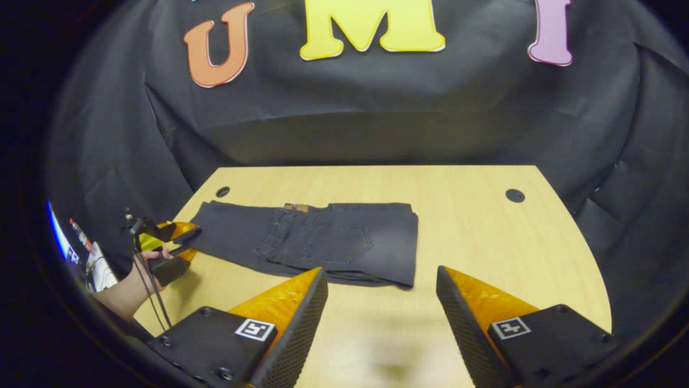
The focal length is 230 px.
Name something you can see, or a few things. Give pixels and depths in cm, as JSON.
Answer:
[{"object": "wooden table", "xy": [493, 238], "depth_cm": 40.3}]

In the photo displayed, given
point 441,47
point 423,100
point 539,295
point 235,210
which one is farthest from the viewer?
point 235,210

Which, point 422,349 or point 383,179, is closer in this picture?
point 422,349

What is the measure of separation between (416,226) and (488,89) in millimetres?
444

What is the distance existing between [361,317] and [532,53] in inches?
31.23

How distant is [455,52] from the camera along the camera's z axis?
1.329 ft

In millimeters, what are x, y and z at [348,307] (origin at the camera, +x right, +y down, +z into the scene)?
(-2, 227, 357)

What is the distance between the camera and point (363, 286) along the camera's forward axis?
15.24 inches

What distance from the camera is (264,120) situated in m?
0.67

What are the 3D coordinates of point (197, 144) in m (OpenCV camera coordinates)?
(-0.583, -0.197, 0.731)

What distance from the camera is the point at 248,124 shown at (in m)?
0.69

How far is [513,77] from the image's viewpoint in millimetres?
396

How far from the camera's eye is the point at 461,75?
0.44 m

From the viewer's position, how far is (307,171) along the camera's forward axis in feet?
2.40

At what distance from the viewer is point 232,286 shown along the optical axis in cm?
41.4

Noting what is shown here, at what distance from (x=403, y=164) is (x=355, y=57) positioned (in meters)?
0.39

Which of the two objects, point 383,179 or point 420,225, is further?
point 383,179

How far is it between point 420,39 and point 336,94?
281 mm
